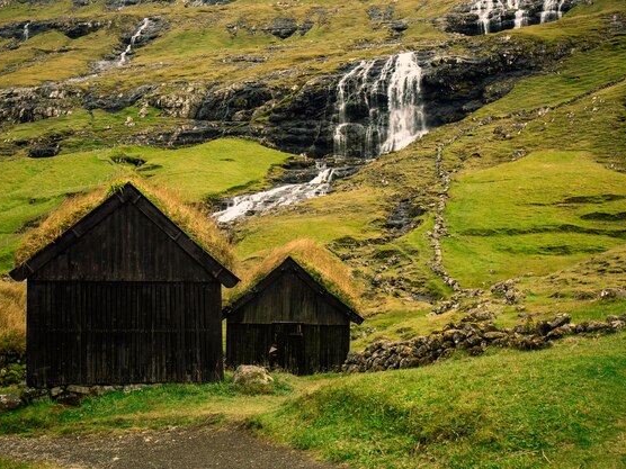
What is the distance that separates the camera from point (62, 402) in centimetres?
2522

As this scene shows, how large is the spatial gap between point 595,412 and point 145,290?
16669 millimetres

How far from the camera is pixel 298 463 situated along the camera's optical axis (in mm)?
17200

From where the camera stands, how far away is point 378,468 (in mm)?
15900

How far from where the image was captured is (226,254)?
28.6m

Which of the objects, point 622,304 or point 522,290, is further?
point 522,290

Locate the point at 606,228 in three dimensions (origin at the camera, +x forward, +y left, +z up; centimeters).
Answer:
(7487, -3052, 58)

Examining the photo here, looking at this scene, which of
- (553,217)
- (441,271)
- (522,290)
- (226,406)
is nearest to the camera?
(226,406)

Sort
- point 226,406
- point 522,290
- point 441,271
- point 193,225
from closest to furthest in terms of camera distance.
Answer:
point 226,406
point 193,225
point 522,290
point 441,271

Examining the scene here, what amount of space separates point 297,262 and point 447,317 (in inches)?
408

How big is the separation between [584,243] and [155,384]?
55.2 metres

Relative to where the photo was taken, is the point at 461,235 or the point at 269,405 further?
the point at 461,235

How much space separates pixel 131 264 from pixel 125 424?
6717 mm

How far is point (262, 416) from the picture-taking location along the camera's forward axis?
68.5 feet

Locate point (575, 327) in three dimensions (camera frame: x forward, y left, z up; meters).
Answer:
(22.92, -8.38, -2.98)

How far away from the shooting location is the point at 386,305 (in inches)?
2241

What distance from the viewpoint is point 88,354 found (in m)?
26.2

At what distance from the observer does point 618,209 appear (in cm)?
7892

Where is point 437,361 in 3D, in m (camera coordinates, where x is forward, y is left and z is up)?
(24.73, -4.29, -4.39)

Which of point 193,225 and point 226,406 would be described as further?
point 193,225

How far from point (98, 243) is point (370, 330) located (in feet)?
85.7

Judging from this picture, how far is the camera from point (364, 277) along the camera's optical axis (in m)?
66.0

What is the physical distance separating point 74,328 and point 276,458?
11.8 meters
